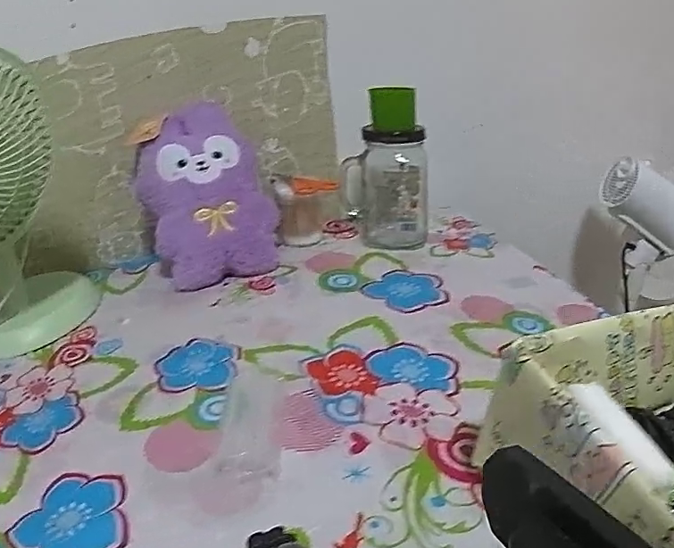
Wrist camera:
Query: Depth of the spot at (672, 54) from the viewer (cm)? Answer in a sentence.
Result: Looking through the camera, the spot at (672, 54) is about 84.5 cm away.
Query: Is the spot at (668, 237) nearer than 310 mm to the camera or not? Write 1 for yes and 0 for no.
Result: 0
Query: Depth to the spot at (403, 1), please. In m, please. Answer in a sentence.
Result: The distance from the camera to the spot at (403, 1) is 0.680 m.
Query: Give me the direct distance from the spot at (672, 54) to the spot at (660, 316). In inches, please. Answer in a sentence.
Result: The direct distance between the spot at (672, 54) and the spot at (660, 316) works out to 32.9 in.
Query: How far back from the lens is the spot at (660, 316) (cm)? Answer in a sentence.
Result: The spot at (660, 316) sits 30.3 cm from the camera.
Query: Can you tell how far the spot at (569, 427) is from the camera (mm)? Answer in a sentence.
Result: Relative to the camera, the spot at (569, 427) sits at a depth of 221 mm.
